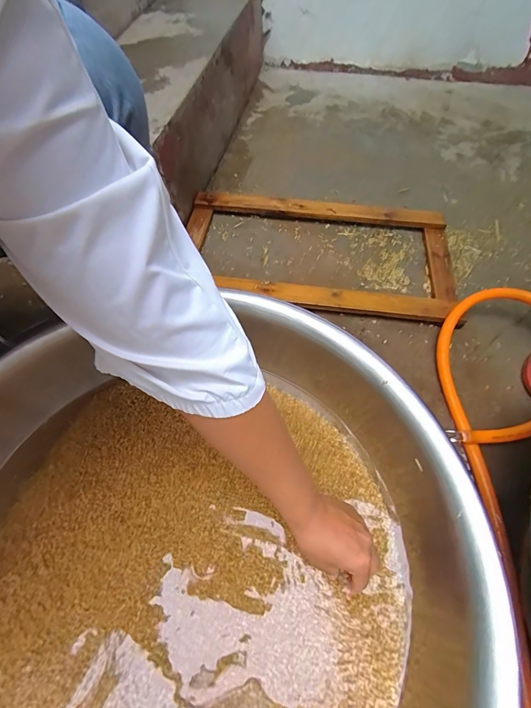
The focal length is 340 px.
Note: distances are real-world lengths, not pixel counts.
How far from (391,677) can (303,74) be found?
62.24 inches

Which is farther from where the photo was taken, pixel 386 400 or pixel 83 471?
pixel 83 471

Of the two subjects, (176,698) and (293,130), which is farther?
(293,130)

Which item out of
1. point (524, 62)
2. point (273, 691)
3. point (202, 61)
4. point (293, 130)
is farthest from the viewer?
point (524, 62)

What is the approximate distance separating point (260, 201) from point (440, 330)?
517 millimetres

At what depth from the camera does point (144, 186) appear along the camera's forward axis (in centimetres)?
18.9

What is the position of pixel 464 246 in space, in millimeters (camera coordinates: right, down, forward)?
(481, -260, 827)

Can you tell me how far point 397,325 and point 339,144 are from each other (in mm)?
701

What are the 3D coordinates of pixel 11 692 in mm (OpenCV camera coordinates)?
(-276, 368, 372)

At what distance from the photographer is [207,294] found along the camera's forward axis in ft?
0.806

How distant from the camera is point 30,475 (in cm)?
50.7

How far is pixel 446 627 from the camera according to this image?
16.78 inches

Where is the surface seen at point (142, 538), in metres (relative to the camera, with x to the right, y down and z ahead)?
(-0.162, 0.244, 0.452)

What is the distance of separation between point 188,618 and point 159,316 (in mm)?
393

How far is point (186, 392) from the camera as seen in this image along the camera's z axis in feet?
0.854

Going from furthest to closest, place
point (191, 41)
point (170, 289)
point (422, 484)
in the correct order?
point (191, 41) → point (422, 484) → point (170, 289)

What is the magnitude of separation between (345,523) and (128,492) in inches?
11.66

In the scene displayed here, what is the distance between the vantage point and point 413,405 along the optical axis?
16.19 inches

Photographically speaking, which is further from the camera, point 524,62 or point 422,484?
point 524,62

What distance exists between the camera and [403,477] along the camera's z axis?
0.510m

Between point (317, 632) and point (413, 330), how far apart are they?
0.531 metres

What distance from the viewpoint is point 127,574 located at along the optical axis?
0.433m

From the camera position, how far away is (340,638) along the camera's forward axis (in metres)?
0.391
